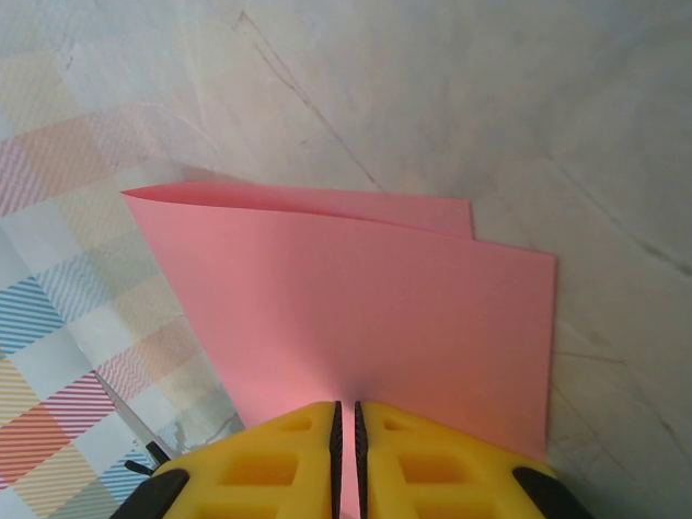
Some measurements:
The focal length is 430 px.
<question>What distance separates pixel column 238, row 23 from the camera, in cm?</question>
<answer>approx. 6.2 cm</answer>
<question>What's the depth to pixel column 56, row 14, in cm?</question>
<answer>approx. 10.3 cm</answer>
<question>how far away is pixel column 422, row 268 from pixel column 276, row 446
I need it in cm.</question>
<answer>approx. 3.8 cm</answer>
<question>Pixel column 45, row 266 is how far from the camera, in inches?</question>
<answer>approx. 15.3 in</answer>
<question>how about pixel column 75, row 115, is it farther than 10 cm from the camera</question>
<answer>yes</answer>
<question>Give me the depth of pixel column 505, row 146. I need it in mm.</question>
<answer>approx. 44 mm</answer>
